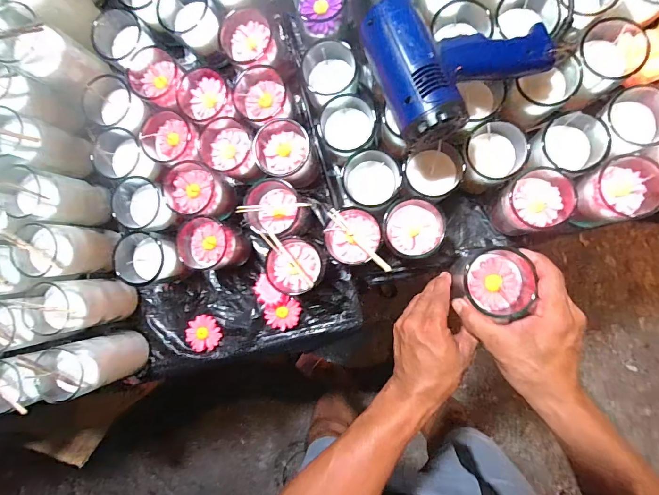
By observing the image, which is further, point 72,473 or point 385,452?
point 72,473

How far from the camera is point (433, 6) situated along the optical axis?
1.494 feet

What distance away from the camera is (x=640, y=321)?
1.100 meters

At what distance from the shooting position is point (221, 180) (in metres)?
0.490

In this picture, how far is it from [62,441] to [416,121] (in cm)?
95.0

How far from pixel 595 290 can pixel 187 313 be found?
119.8 cm

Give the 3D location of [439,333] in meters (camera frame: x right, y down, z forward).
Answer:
(0.113, 0.088, 0.366)

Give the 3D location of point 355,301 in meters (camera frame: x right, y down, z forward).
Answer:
(0.038, 0.078, 0.517)

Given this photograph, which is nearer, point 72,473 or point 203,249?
point 203,249

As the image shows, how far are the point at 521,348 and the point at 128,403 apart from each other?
2.956 feet

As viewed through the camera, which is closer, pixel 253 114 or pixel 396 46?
pixel 396 46

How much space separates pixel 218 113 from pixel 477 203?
1.236 ft

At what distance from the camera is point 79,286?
0.459 meters

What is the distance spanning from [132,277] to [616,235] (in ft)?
4.327

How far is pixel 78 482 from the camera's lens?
4.032 ft

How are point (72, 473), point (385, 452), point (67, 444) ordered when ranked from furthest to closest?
point (72, 473)
point (67, 444)
point (385, 452)

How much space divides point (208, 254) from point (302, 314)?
157mm

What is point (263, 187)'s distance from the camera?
47.5 centimetres

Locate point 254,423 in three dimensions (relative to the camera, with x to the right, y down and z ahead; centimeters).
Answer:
(-26.0, 61.3, 124.3)

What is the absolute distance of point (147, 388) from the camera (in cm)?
92.0

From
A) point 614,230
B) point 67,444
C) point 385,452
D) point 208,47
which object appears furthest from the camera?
point 614,230

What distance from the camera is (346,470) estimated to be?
34.6 centimetres

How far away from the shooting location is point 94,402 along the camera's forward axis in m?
0.767
